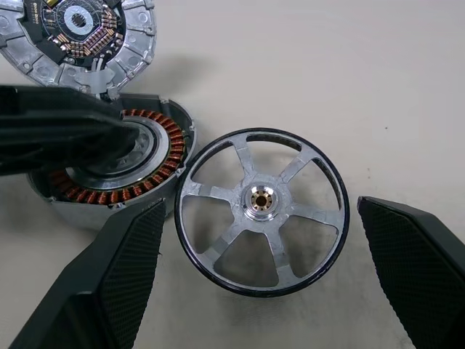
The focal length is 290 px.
Input: In this image, is the silver spoked rotor at (260, 200) narrower than 6 cm? Write 1 for yes and 0 for no.
Output: 0
Input: Which one's nearer, the lid at (89, 46) or the silver spoked rotor at (260, 200)?
Output: The silver spoked rotor is nearer.
Input: Find the distance between the copper-wound motor housing and the camera.
Output: 14.9 cm, roughly.
